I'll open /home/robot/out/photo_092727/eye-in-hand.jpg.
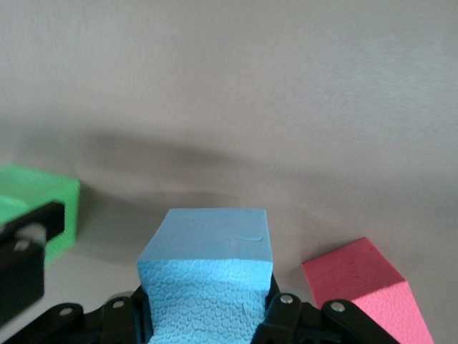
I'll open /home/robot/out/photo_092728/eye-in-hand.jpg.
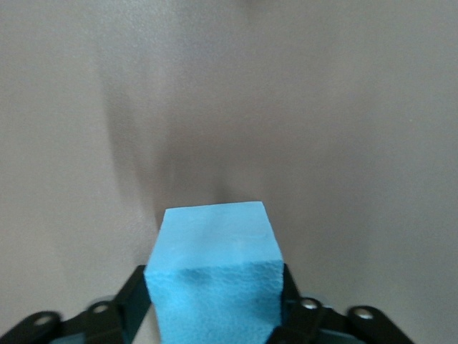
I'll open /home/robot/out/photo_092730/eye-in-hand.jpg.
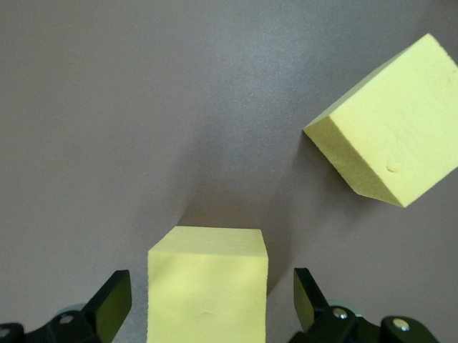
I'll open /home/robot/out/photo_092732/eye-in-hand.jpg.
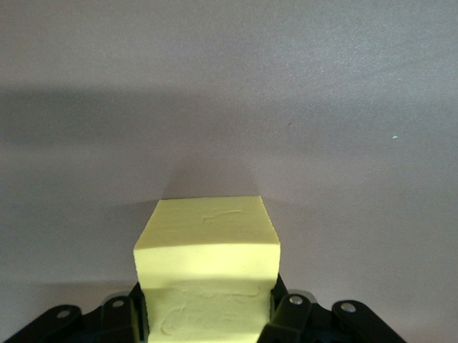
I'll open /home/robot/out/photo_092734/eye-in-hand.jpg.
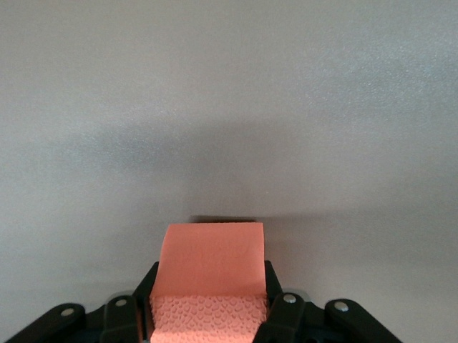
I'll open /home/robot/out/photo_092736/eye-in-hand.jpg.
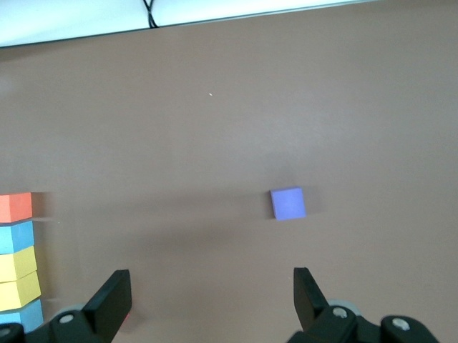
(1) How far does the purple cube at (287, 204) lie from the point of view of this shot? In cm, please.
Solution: I'd say 56.4cm.
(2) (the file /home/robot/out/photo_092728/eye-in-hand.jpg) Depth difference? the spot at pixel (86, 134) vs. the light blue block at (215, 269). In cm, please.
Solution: By about 3.2cm.
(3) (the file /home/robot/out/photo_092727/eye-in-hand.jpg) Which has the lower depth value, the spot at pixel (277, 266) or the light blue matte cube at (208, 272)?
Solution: Closer: the light blue matte cube at (208, 272)
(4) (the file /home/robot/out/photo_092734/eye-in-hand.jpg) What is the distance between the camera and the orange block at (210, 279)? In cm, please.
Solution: The orange block at (210, 279) sits about 12.7cm away.
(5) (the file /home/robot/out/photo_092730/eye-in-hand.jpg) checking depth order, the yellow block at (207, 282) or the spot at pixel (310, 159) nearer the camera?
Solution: The yellow block at (207, 282) is closer.
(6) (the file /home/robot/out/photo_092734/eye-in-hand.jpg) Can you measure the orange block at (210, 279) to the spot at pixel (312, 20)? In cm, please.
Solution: Best guess: 14.8cm.
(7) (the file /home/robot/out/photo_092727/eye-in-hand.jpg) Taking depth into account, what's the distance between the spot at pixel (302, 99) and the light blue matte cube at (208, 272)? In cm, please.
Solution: The distance is about 14.6cm.
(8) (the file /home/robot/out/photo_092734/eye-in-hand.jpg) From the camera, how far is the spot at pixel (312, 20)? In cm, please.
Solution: Roughly 15.4cm from the viewpoint.
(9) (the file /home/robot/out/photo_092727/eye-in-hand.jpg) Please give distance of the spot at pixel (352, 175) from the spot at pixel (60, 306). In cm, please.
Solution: Around 20.4cm, point to point.
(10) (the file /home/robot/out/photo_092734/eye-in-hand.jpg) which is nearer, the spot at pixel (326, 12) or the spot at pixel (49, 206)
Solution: The spot at pixel (326, 12) sits closer.
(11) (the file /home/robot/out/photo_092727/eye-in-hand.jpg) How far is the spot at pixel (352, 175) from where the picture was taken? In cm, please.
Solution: The spot at pixel (352, 175) sits about 21.9cm away.
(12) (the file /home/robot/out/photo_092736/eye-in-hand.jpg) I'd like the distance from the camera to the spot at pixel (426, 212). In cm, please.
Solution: Maybe 60.2cm.
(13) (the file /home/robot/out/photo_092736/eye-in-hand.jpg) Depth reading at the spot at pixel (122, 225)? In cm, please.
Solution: It's roughly 64.8cm from the lens.
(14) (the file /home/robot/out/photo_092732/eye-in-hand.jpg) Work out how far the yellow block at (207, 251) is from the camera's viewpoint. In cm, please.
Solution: Roughly 11.4cm from the viewpoint.
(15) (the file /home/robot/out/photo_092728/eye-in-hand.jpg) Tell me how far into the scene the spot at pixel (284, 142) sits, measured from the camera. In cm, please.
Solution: Roughly 15.8cm.
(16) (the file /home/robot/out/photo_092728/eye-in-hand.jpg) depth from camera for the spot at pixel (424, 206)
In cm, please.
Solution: 17.3cm from the camera.
